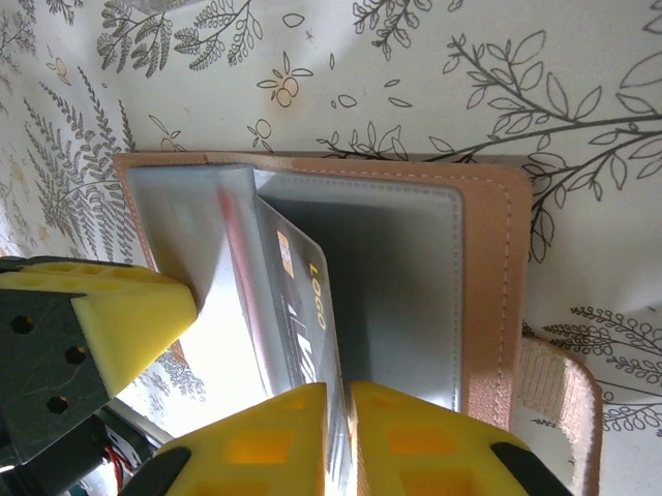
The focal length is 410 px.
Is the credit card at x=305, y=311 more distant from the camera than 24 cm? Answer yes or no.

no

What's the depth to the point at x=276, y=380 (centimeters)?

14.7 cm

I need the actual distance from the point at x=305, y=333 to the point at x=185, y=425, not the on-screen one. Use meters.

0.196 m

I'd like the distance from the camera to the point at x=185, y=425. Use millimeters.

266 mm

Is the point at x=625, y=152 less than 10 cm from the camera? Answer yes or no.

yes

